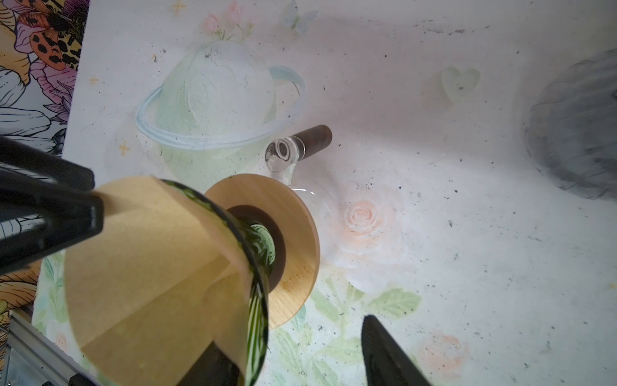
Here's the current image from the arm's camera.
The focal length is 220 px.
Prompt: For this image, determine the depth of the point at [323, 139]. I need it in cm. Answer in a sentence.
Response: From the lens, the point at [323, 139] is about 20.4 cm away.

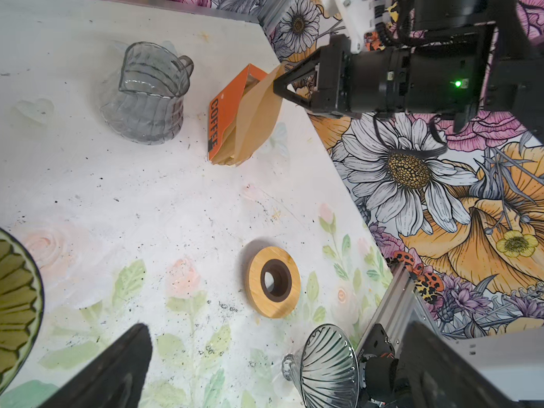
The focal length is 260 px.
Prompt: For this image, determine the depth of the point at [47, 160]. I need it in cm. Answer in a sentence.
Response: From the lens, the point at [47, 160] is about 30.5 cm away.

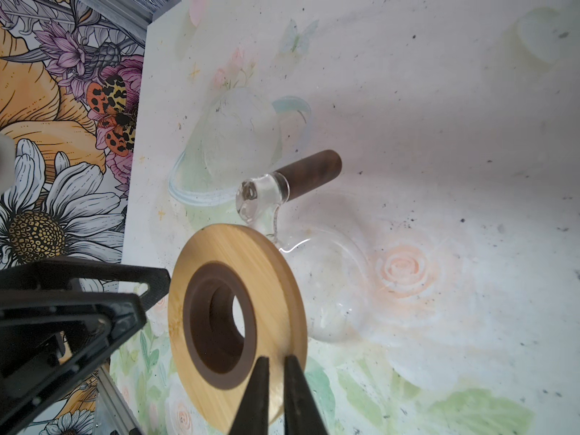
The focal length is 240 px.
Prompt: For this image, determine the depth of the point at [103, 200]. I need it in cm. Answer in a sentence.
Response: From the lens, the point at [103, 200] is about 51.6 cm away.

